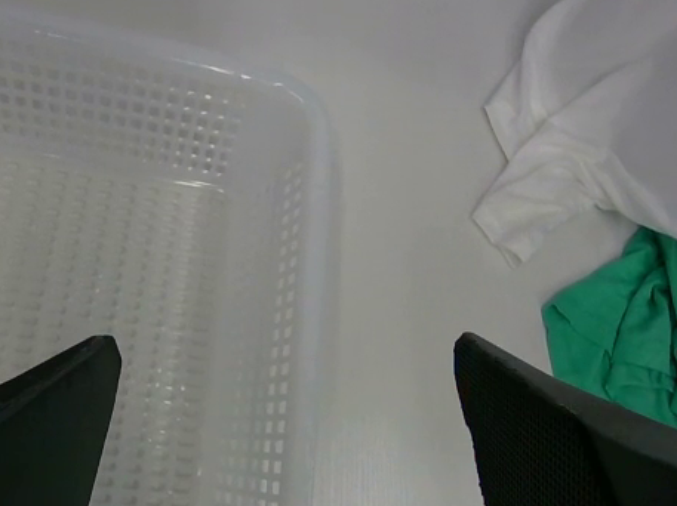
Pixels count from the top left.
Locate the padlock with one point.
no padlock visible
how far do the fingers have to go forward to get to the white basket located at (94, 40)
roughly 23.3 cm
